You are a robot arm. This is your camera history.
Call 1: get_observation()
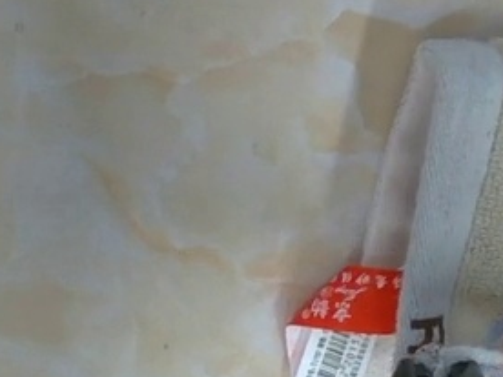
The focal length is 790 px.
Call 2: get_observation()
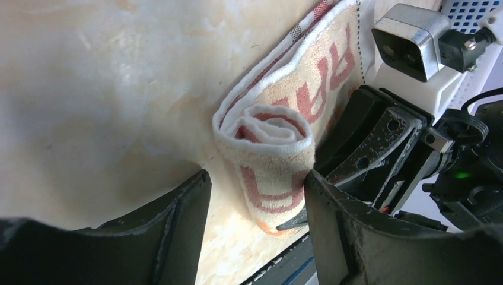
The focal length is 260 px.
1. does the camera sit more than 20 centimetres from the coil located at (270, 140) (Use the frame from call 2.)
no
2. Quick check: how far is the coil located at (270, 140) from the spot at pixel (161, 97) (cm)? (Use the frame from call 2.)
5.6 centimetres
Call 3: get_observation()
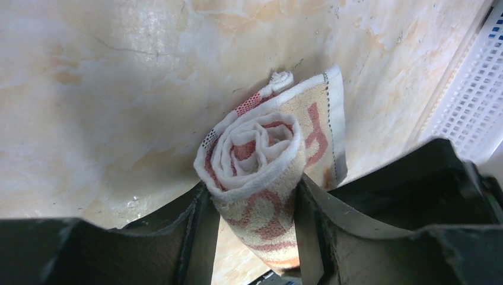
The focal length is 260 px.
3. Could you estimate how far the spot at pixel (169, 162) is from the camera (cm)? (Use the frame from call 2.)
13.0 centimetres
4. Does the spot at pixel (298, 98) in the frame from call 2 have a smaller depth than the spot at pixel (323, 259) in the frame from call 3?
no
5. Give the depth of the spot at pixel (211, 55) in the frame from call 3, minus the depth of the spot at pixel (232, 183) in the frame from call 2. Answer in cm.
-6.5 centimetres
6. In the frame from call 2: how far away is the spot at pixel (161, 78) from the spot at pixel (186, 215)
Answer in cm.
5.8 centimetres
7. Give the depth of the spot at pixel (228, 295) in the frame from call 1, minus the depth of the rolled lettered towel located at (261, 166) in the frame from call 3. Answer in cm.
6.6 centimetres
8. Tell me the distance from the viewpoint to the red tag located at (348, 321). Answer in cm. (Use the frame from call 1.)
18.2 centimetres
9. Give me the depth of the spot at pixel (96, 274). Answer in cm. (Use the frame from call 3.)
3.8 centimetres
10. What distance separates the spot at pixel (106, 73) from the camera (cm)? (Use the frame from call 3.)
8.7 centimetres
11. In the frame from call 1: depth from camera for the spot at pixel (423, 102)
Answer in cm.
17.1 centimetres
